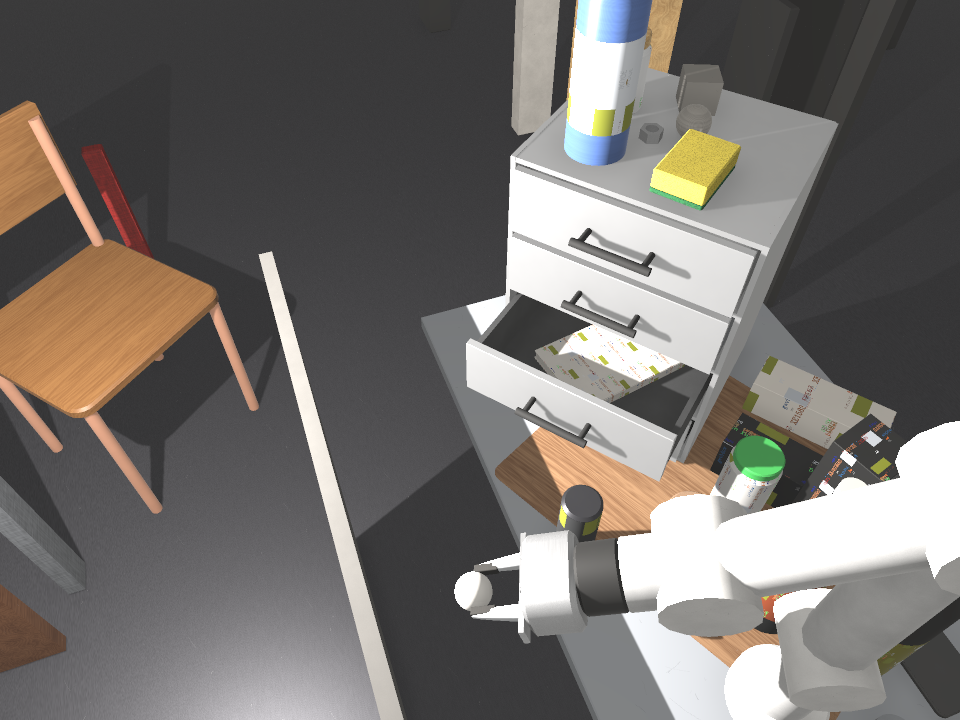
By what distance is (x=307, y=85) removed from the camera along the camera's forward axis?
3260 mm

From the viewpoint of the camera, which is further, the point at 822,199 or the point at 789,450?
the point at 822,199

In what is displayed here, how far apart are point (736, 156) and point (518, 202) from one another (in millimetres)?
262

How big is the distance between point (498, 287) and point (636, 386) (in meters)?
1.423

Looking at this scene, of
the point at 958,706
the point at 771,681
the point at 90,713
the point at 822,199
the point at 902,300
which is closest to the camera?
the point at 771,681

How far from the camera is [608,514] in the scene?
1045 millimetres

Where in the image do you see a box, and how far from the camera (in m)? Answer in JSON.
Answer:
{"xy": [809, 403], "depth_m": 1.091}

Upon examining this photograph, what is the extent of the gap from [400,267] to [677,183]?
175.6 cm

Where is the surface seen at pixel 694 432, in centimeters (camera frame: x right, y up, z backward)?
(30.8, -10.4, -103.9)

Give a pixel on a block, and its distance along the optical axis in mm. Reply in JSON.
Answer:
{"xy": [699, 86], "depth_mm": 908}

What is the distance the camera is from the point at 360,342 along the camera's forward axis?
2.265 metres

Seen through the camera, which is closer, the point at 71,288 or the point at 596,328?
the point at 596,328

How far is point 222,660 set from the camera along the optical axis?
1.645 meters

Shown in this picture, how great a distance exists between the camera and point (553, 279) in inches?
38.15

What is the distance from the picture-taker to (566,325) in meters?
1.127

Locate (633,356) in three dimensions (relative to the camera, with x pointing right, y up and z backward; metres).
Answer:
(0.226, 0.005, -1.066)

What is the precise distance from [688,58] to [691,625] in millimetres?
3334

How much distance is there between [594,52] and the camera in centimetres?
76.7

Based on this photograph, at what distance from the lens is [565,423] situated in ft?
3.205
